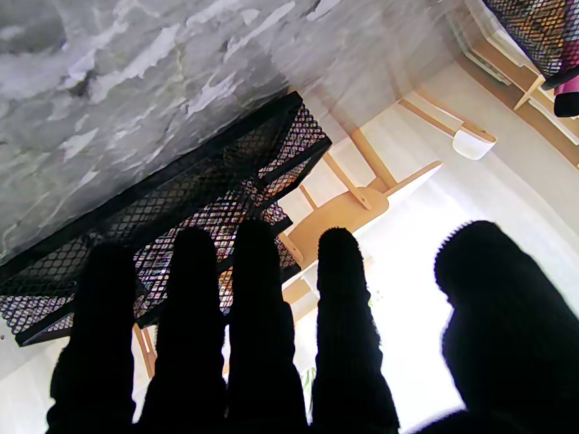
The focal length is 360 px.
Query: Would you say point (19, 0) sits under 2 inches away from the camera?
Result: No
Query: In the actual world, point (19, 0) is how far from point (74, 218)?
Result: ~5.2 inches
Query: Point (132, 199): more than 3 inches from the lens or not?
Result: Yes
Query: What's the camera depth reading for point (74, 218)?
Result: ~7.2 inches
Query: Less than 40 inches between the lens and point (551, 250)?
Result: Yes
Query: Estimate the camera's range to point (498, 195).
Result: ~19.5 inches
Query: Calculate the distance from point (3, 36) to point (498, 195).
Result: ~21.3 inches
